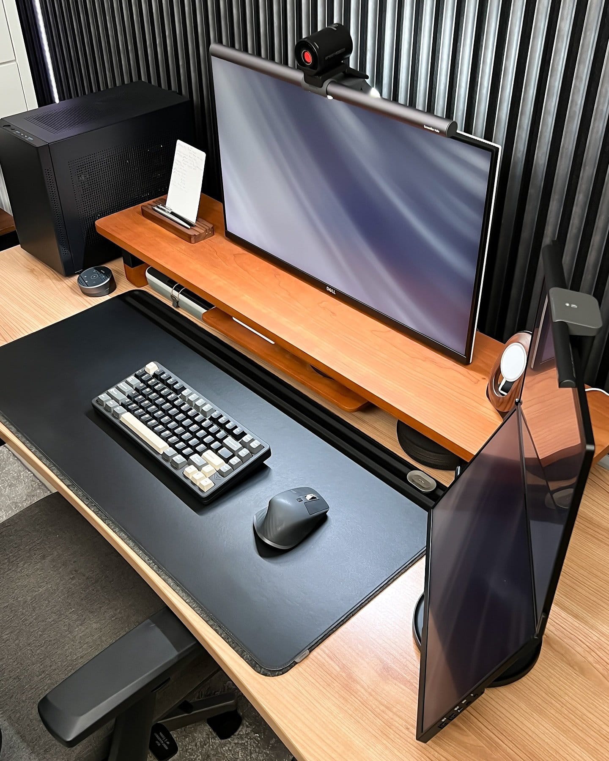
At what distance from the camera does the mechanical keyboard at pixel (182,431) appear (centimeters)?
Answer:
It's about 180 centimeters away.
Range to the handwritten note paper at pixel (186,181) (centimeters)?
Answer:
That's 217 centimeters.
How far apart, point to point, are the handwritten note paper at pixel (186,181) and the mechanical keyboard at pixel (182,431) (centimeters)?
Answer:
Somewhere around 61 centimeters.
